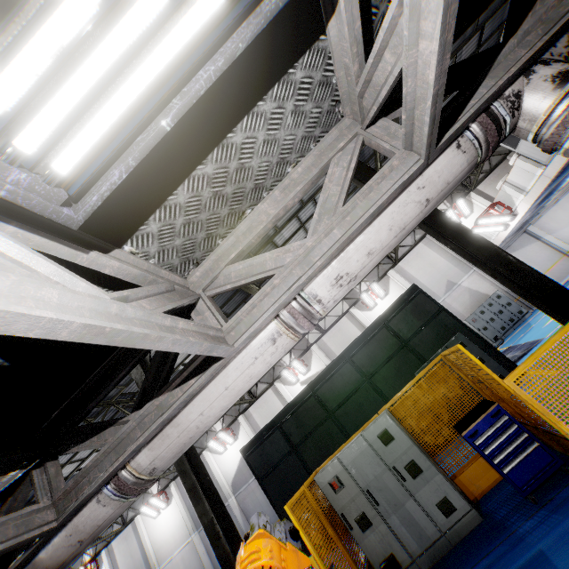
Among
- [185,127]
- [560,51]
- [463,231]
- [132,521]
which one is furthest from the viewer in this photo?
[132,521]

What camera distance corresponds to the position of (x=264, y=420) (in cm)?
2169

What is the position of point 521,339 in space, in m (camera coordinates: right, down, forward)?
(11.52, 2.66, 13.83)

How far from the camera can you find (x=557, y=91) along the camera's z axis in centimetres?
197

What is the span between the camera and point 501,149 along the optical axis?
69.5 feet

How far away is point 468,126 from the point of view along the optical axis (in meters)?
2.13

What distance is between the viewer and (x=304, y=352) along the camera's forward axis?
22.1m

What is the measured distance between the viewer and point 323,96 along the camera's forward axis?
210 centimetres

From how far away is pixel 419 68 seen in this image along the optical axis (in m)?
1.52

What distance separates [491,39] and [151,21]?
16714mm

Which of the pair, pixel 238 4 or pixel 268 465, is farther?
pixel 268 465

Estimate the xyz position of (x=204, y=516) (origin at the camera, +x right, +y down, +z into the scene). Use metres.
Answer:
(-1.76, 5.09, 6.22)

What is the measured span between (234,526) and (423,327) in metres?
8.67

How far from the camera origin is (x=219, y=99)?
165 centimetres

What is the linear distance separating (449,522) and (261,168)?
6605 millimetres

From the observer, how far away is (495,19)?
11.0 meters

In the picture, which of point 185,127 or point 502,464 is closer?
point 185,127

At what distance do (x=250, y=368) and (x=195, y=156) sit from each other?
1.58 meters

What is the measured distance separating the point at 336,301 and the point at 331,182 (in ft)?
3.14

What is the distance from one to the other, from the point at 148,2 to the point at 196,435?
2.65m

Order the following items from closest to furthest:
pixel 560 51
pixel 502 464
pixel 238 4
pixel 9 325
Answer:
1. pixel 9 325
2. pixel 238 4
3. pixel 560 51
4. pixel 502 464

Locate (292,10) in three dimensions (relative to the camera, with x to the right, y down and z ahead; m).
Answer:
(0.05, -1.52, 1.58)
